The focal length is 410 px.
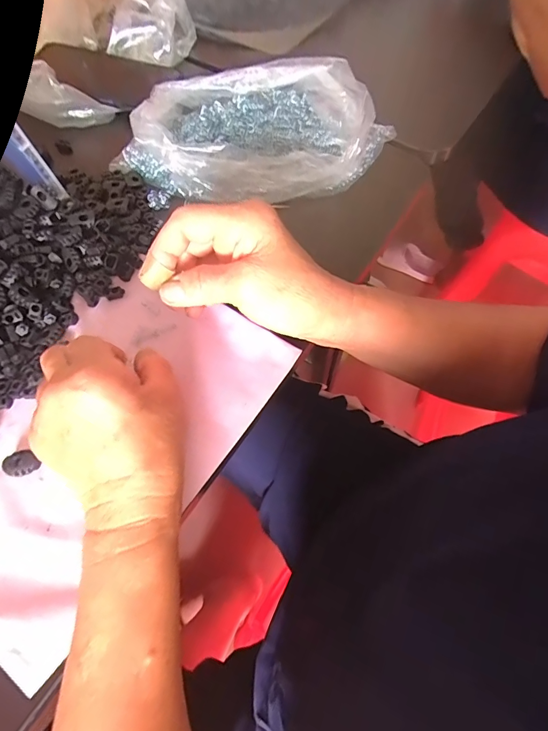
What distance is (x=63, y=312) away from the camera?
324 millimetres

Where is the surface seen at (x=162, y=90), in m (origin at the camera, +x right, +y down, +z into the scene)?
(-0.105, -0.259, 0.384)

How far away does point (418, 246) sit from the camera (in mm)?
1262

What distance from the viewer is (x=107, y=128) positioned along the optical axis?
447 millimetres

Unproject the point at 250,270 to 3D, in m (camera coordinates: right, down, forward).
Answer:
(-0.014, -0.055, 0.238)

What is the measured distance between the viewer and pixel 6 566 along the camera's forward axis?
0.253 meters

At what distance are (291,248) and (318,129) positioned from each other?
0.693 feet

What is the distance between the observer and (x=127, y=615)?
0.193 meters

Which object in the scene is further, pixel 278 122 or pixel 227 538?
pixel 227 538

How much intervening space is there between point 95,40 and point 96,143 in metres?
0.141

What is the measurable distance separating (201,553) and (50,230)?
0.752 m

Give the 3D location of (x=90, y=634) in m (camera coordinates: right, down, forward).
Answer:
(-0.086, 0.126, 0.191)

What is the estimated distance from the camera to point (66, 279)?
1.084ft

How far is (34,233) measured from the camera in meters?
0.330

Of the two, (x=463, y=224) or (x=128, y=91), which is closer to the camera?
(x=128, y=91)

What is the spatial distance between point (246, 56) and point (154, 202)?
257 mm

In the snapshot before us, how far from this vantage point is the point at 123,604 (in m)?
0.194

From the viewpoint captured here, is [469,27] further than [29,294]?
Yes

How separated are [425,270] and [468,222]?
1.254 feet

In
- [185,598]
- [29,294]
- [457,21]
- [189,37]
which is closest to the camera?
[29,294]

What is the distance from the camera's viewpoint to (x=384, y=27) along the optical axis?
700 mm

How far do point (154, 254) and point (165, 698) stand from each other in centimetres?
23.2

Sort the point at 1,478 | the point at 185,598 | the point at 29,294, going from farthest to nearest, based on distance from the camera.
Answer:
the point at 185,598 → the point at 29,294 → the point at 1,478
